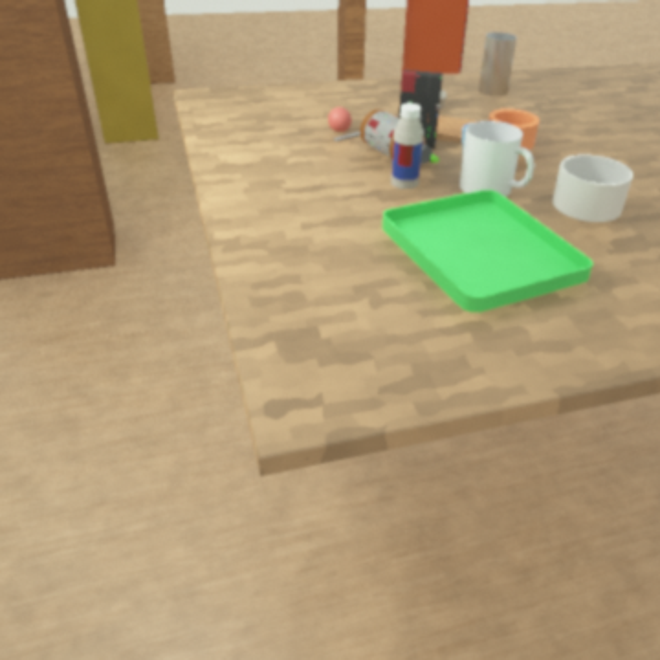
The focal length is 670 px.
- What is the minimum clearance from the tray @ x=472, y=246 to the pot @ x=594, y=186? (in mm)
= 87
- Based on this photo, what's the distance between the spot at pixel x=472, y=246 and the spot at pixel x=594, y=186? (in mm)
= 225
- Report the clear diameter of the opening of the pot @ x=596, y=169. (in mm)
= 105
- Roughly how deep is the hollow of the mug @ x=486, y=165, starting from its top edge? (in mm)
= 94
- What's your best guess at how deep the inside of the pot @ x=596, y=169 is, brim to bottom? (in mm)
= 59
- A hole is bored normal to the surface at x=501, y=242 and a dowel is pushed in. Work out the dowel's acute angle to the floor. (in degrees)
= 90
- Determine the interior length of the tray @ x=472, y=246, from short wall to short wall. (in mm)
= 249
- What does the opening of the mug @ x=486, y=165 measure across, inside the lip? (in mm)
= 88
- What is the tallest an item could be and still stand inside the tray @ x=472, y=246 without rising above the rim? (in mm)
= 21
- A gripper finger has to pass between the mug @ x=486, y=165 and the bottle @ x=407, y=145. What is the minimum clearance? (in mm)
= 70
